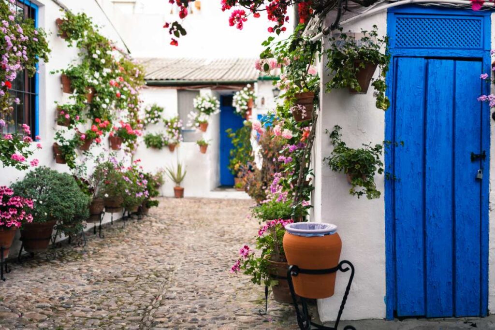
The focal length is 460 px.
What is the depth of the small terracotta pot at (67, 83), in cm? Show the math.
Edges: (64, 74), (67, 93)
Physical span ≈ 31.8 cm
Span in the image = sqrt((67 - 64)^2 + (93 - 74)^2) = 19 px
Depth = focal length * physical span / span in the image = 460 * 31.8 / 19 = 769.9 cm
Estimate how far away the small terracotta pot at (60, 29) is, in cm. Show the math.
Edges: (59, 18), (63, 38)
Physical span ≈ 33.5 cm
Span in the image = sqrt((63 - 59)^2 + (38 - 18)^2) = 20 px
Depth = focal length * physical span / span in the image = 460 * 33.5 / 20 = 770.5 cm
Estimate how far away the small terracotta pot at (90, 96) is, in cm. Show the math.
Edges: (92, 87), (88, 102)
Physical span ≈ 27.0 cm
Span in the image = sqrt((92 - 88)^2 + (102 - 87)^2) = 16 px
Depth = focal length * physical span / span in the image = 460 * 27.0 / 16 = 776.2 cm
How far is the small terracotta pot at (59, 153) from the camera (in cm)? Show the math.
Edges: (54, 142), (61, 164)
Physical span ≈ 35.5 cm
Span in the image = sqrt((61 - 54)^2 + (164 - 142)^2) = 23 px
Depth = focal length * physical span / span in the image = 460 * 35.5 / 23 = 710.0 cm
